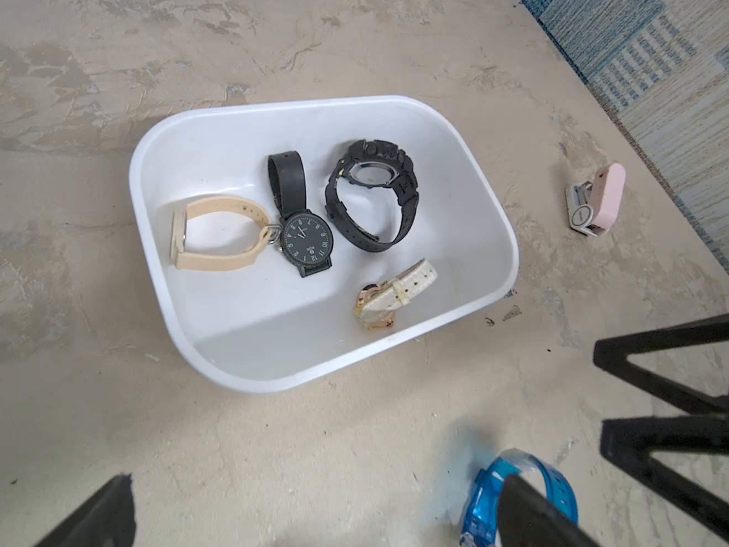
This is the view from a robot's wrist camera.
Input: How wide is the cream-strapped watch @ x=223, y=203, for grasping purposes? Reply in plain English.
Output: It measures about 7.2 cm.
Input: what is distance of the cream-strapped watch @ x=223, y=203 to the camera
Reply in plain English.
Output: Its depth is about 26.3 cm.
